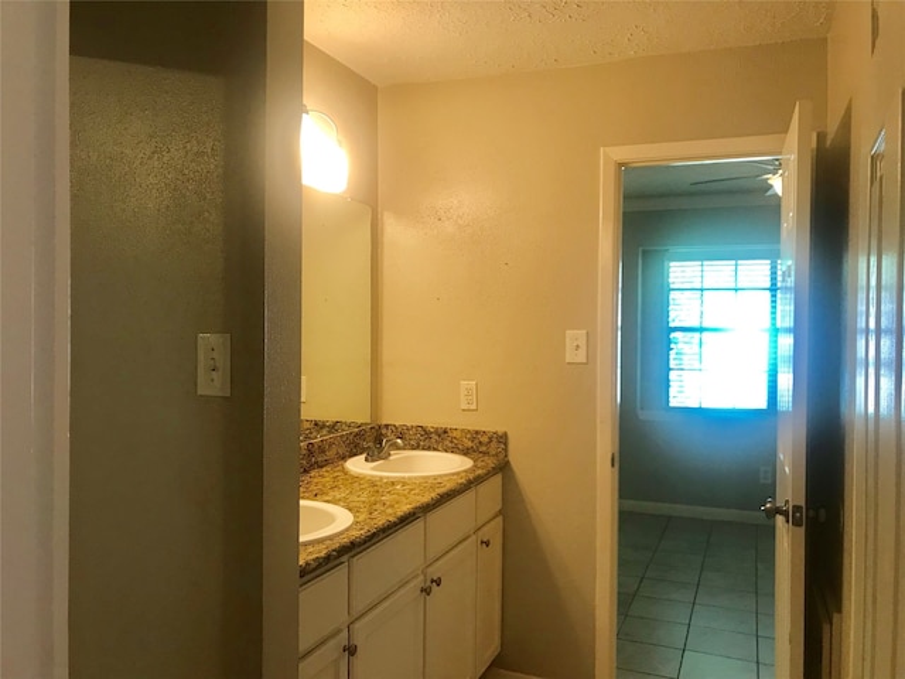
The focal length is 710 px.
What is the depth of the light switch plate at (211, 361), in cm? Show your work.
Edges: (213, 333), (213, 396)
True size ~ 11.0 cm
Size in the image = 396 - 333 = 63 px
Distance from the camera = focal length * true size / size in the image = 710 * 11.0 / 63 = 124.0 cm
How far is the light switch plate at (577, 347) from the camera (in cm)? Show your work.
Edges: (577, 330), (576, 364)
True size ~ 12.6 cm
Size in the image = sqrt((577 - 576)**2 + (364 - 330)**2) = 34 px
Distance from the camera = focal length * true size / size in the image = 710 * 12.6 / 34 = 263.1 cm
